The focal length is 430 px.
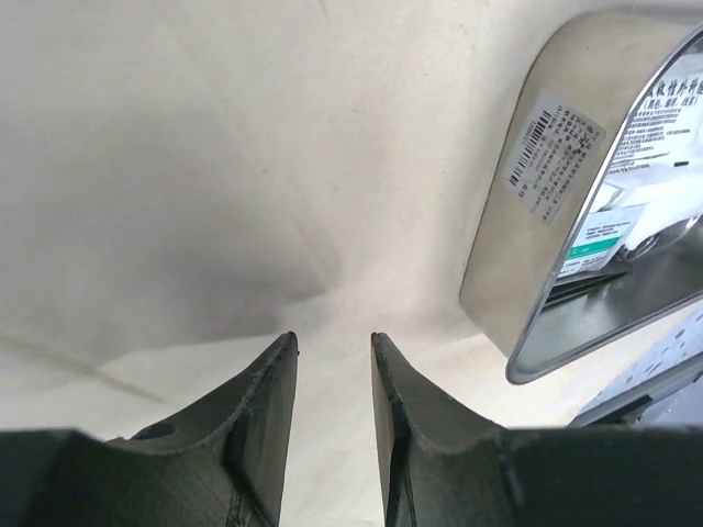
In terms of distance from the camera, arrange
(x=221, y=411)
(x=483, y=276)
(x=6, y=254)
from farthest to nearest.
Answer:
1. (x=483, y=276)
2. (x=6, y=254)
3. (x=221, y=411)

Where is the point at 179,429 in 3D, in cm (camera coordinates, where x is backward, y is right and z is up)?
(-7.1, -3.0, -2.7)

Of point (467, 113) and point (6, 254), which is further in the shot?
point (467, 113)

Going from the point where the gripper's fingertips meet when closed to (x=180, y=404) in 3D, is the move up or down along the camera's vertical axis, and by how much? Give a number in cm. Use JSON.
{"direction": "down", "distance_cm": 2.7}

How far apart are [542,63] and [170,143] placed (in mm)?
118

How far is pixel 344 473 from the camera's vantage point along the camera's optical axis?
0.272 meters

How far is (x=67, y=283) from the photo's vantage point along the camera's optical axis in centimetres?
11.4

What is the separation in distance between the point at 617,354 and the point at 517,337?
32.4 centimetres

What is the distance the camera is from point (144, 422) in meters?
0.156

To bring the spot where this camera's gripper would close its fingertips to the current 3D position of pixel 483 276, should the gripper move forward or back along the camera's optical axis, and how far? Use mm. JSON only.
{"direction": "forward", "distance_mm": 34}

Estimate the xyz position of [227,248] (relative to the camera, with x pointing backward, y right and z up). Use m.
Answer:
(-0.131, -0.040, 0.006)

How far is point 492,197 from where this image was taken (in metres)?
0.167

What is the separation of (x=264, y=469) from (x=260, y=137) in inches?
3.23

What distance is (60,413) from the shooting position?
13.7 cm

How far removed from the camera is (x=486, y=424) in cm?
7.4

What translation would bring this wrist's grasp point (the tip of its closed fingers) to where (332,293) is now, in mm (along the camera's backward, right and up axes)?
(-17, -2, 14)

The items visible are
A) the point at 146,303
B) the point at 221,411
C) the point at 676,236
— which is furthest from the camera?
the point at 676,236

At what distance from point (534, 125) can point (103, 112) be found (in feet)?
0.413

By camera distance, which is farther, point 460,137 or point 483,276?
point 483,276

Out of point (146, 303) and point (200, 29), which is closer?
point (200, 29)

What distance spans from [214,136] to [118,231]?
36mm

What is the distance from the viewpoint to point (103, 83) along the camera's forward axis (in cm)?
9.2

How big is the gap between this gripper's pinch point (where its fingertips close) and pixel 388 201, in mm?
51

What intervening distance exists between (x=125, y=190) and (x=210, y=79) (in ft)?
0.115

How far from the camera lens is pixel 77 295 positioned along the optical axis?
11.7 centimetres

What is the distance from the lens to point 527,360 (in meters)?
0.209

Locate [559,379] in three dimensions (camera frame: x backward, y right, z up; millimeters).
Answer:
(-375, 177, -99)
